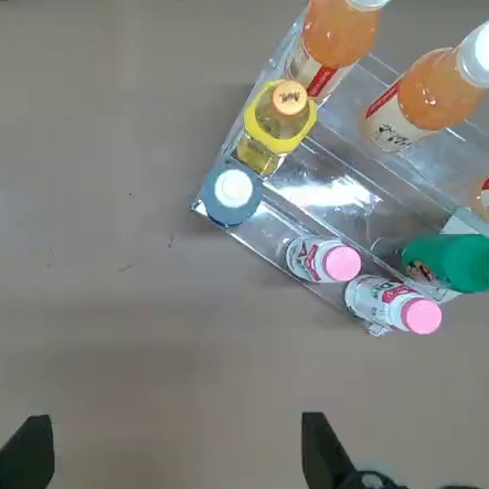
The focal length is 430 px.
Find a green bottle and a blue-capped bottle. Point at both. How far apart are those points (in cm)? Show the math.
Green bottle: pixel (474, 266), depth ≈ 42.6 cm
Blue-capped bottle: pixel (233, 191), depth ≈ 44.7 cm
Difference across the image ≈ 25.3 cm
Depth difference = 44.7 - 42.6 = 2.1 cm
Straight-line distance = √(difference across the image² + depth difference²) = √(25.3² + 2.1²) = 25.4 cm
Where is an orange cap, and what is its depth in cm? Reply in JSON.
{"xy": [290, 96], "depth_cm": 35.2}
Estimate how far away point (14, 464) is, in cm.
11.2
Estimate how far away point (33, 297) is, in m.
0.685
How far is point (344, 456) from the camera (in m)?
0.110
